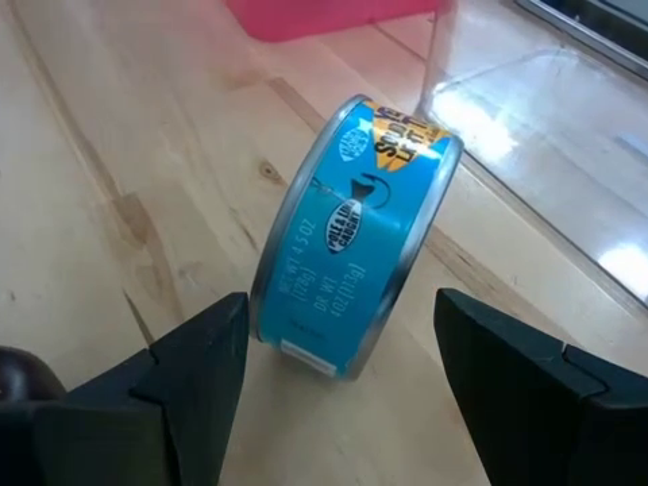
The camera's distance to the blue tin can near (351, 263) comes out to 104 mm.
From the viewpoint of this photo, the point at (242, 421) is 148 mm away.
Measured from the camera, the point at (543, 434) is 68 mm away.
